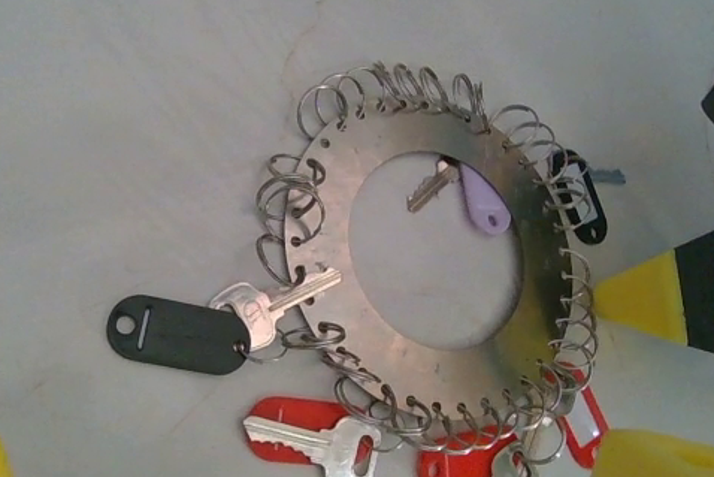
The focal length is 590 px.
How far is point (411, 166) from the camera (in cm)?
25.9
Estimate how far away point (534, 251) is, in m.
0.267
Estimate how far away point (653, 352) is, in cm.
28.7
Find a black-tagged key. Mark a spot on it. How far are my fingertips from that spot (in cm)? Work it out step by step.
Where the fingertips would meet: at (301, 461), depth ≈ 9.4 cm
Black-tagged key: at (150, 329), depth ≈ 19.3 cm
Forward = object depth − fingertip depth = 19.3 − 9.4 = 9.9 cm
Right of the fingertips ≈ -4.8 cm
Down from the fingertips ≈ -0.6 cm
Total distance = √(forward² + right² + down²) = √(9.9² + (-4.8)² + (-0.6)²) = 11.0 cm
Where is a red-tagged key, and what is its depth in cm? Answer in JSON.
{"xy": [445, 476], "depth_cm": 22.4}
